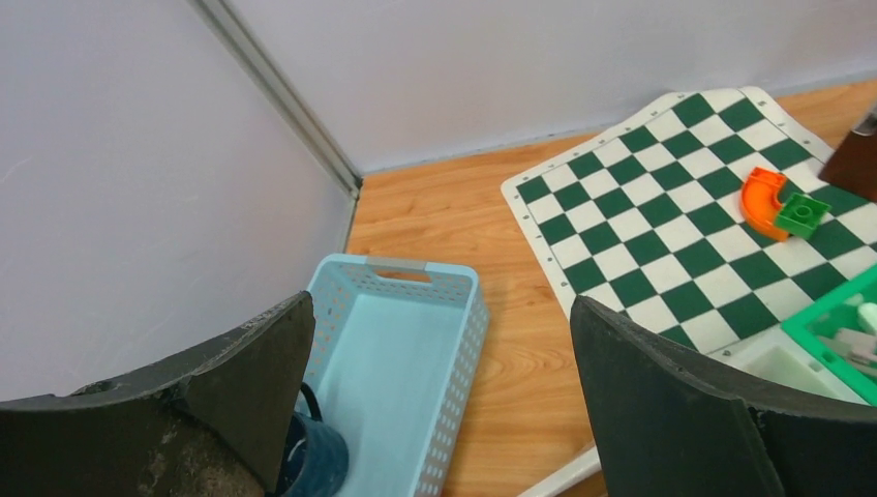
Q1. Quick sanity check: is the green bin @ [802, 331] closer than 18 centimeters to the end effector tips?
[a] Yes
[b] No
A1. [b]

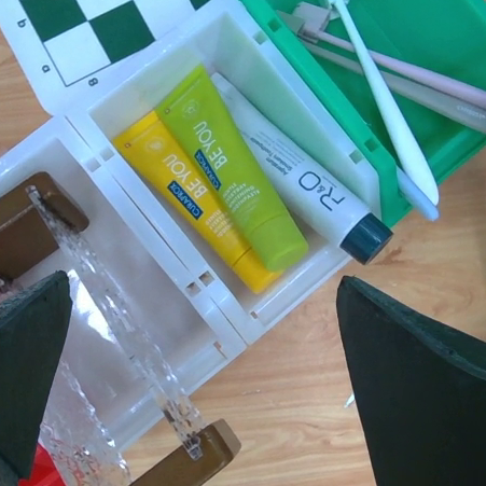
Q2. Quick sanity check: is the green bin @ [431, 33] closer than 10 centimeters to the end effector tips?
[a] Yes
[b] No
A2. [b]

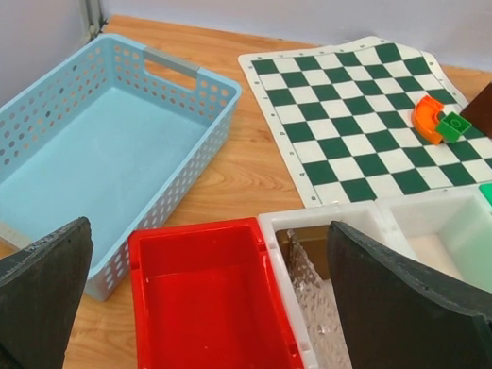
Q3. Quick sanity check: is the red bin @ [216, 327] closer than 12 centimeters to the end effector tips?
[a] No
[b] Yes
A3. [a]

